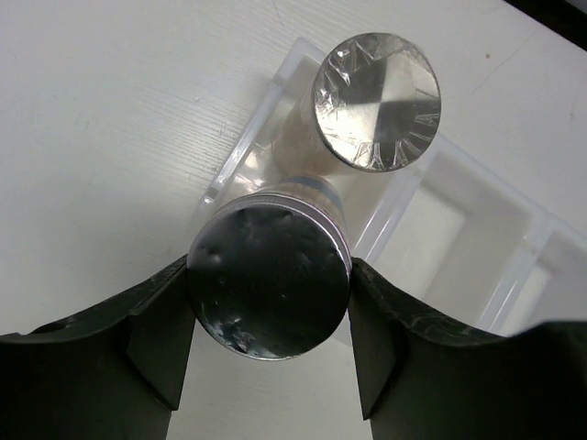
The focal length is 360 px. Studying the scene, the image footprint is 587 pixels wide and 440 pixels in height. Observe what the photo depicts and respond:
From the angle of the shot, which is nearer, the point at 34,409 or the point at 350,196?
the point at 34,409

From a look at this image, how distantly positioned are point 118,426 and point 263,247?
0.207 ft

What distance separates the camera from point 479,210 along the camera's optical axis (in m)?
0.334

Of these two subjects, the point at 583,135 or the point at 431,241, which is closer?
the point at 431,241

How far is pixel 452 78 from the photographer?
34.9 cm

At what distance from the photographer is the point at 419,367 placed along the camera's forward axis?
2.60 inches

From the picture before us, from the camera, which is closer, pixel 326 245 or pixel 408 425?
pixel 408 425

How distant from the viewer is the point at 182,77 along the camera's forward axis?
1.007ft

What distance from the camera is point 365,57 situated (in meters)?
0.172

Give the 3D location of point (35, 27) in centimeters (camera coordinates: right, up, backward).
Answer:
(-20.2, 15.7, -28.6)

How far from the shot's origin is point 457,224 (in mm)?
355

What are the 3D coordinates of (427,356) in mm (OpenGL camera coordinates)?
(24, -23, -62)

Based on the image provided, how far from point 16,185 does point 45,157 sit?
0.032 meters

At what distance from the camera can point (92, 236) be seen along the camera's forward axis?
30.2cm

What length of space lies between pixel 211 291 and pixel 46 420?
0.218ft

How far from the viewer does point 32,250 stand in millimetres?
295

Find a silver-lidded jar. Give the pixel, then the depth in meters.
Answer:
(268,275), 0.122 meters

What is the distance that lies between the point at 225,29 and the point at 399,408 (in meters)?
0.322
